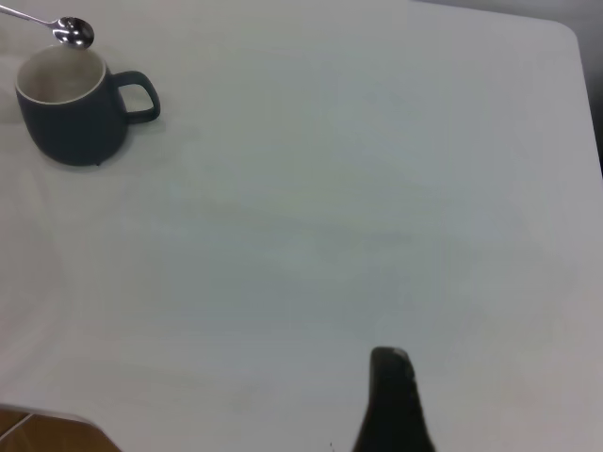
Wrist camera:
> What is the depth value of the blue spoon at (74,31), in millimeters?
527 millimeters.
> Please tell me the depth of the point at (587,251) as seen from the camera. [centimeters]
53.5 centimeters.
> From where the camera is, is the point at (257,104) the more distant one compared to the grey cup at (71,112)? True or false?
True.
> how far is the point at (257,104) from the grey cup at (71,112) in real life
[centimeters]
19.4 centimeters.
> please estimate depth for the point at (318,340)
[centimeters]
48.1 centimeters.
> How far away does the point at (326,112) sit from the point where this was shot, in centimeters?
61.3 centimeters.
